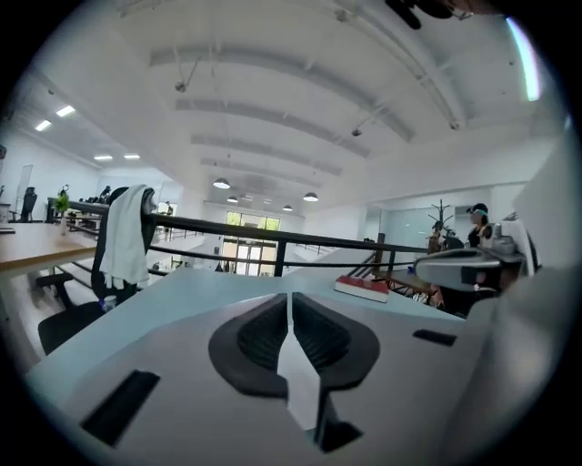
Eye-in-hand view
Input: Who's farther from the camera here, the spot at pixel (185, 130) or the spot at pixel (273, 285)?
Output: The spot at pixel (185, 130)
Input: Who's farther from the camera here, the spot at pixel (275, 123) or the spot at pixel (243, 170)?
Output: The spot at pixel (243, 170)
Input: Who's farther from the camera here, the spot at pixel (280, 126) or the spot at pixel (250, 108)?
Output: The spot at pixel (280, 126)
